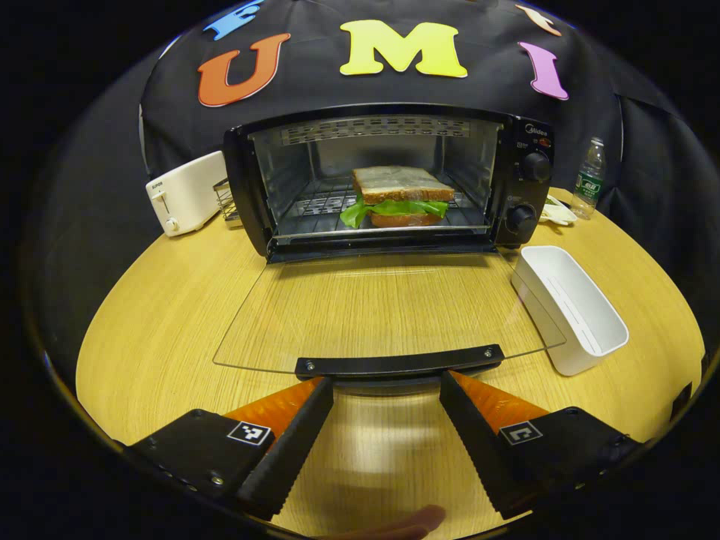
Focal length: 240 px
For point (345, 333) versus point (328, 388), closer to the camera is point (328, 388).
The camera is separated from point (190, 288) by 28.2 cm.
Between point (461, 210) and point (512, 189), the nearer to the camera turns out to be point (512, 189).
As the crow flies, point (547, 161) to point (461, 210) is 13.2 cm.
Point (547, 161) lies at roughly 15.7 cm from the camera.
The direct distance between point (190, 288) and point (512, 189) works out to 42.7 cm.
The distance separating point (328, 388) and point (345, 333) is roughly 7.7 cm.
